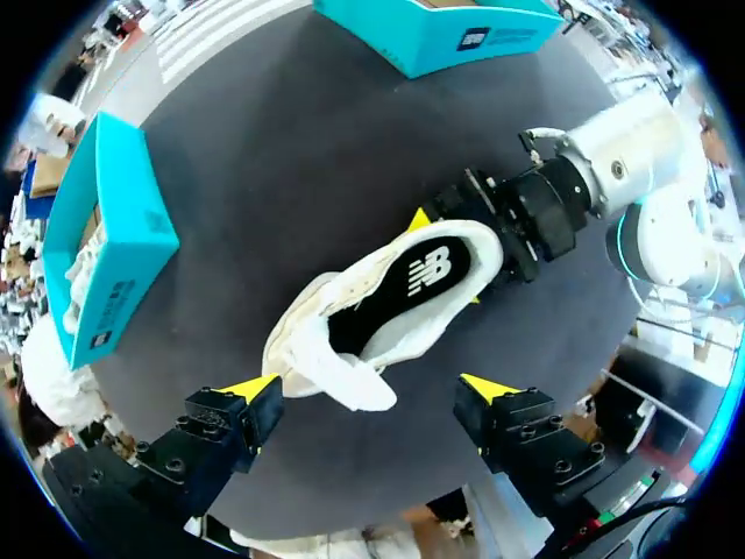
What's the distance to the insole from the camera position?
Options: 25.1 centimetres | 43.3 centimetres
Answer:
25.1 centimetres
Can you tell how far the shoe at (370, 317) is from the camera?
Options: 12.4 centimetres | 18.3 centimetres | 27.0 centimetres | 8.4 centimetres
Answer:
27.0 centimetres
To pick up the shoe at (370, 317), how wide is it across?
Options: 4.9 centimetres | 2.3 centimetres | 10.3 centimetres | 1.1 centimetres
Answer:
10.3 centimetres
